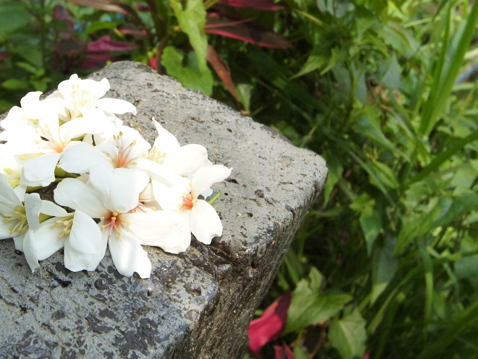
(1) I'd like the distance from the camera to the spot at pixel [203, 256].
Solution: about 35.0 cm
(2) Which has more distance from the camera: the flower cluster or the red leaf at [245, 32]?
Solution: the red leaf
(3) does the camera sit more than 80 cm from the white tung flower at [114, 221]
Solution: no
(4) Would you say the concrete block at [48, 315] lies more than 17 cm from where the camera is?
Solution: yes
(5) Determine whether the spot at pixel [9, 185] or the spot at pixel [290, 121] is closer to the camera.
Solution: the spot at pixel [9, 185]
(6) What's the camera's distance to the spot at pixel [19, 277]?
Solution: about 32.8 cm
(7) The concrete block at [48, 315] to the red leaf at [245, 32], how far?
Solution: about 30.5 cm
